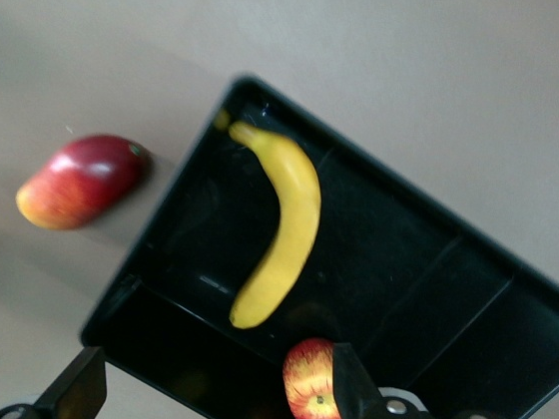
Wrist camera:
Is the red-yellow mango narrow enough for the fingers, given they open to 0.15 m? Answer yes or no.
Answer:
Yes.
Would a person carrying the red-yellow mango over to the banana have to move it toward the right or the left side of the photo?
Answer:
Right.
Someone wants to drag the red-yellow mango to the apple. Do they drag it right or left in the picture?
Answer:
Right.
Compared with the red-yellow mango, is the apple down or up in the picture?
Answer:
Down.
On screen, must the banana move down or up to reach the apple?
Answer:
Down.
